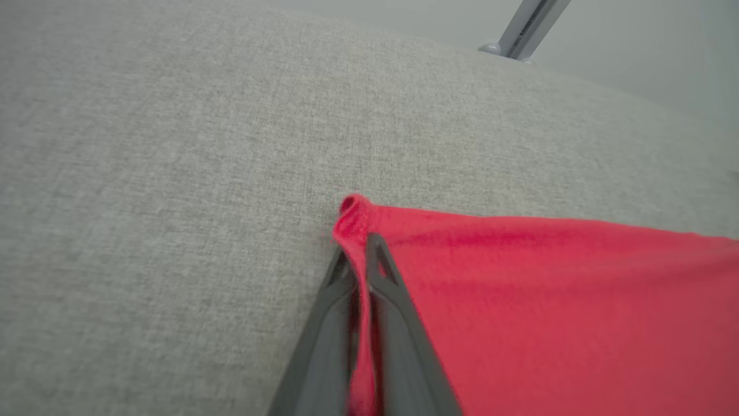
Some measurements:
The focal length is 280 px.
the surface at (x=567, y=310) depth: 0.100 meters.
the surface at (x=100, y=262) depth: 0.078 meters.
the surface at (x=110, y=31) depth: 0.131 meters.
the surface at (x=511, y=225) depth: 0.110 meters.
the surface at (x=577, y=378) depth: 0.089 meters.
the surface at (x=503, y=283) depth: 0.099 meters.
